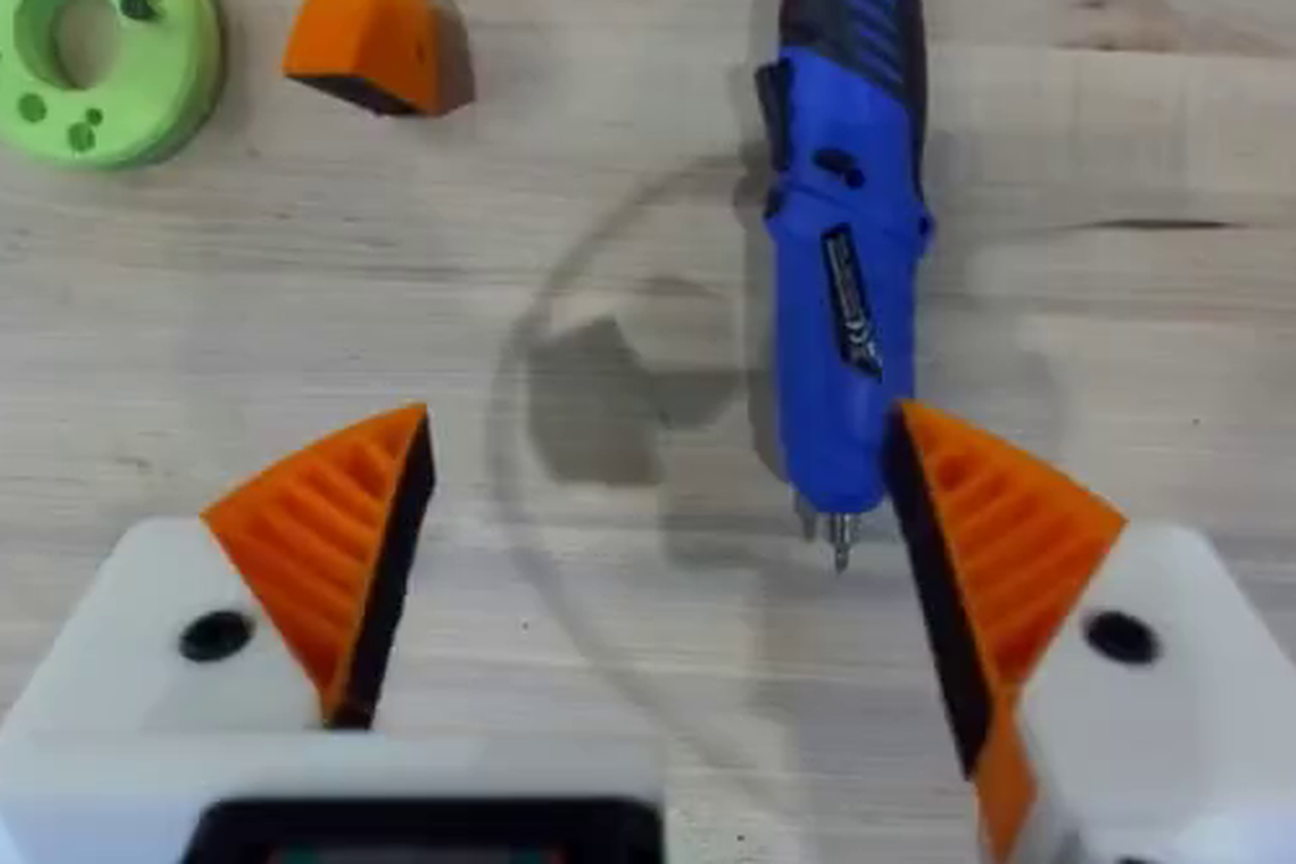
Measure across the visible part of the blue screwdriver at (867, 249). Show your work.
Real span ≈ 4.7 cm
Endpoints: (776, 253), (923, 247)
Apparent span = √((923 − 776)² + (253 − 247)²) = 147 px
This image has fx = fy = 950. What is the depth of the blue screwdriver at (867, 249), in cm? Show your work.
Depth = focal length × real span / apparent span = 950 × 4.7 / 147 = 30.4 cm
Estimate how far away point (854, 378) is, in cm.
30.3
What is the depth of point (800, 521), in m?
0.356
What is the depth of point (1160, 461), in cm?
34.7
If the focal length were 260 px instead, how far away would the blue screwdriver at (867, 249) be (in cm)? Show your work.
Depth = focal length × real span / apparent span = 260 × 4.7 / 147 = 8.3 cm
